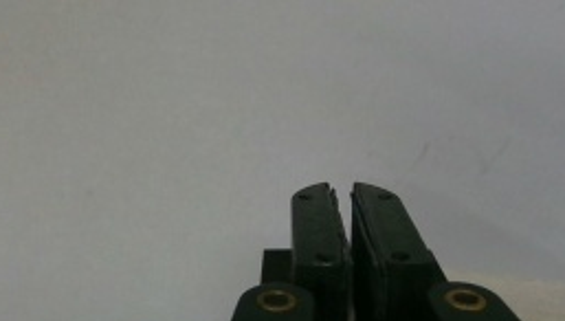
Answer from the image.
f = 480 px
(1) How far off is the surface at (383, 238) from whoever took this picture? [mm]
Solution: 80 millimetres
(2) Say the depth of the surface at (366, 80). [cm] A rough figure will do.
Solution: 17 centimetres
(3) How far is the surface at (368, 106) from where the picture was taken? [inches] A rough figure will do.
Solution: 6 inches
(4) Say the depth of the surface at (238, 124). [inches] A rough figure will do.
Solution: 6 inches
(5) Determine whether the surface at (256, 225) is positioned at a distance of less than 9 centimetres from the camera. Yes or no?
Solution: no
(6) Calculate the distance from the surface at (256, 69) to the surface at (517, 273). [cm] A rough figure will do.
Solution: 11 centimetres
